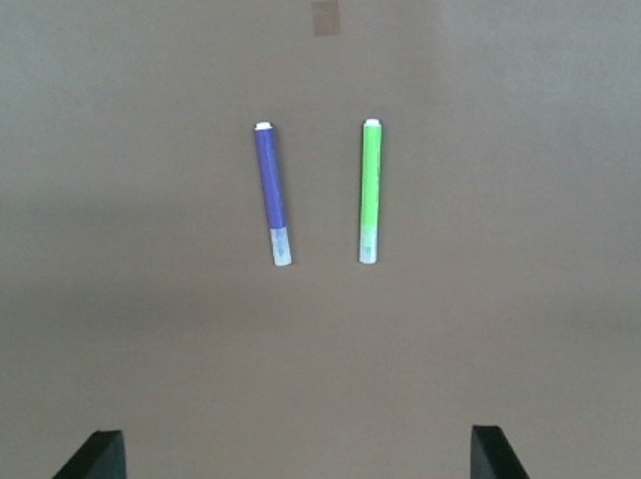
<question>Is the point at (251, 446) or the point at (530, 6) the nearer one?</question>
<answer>point at (530, 6)</answer>
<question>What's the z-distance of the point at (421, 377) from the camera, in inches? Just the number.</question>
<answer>22.8</answer>
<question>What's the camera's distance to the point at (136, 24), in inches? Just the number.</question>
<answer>20.3</answer>
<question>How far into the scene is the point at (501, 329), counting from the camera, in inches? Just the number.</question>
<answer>22.3</answer>
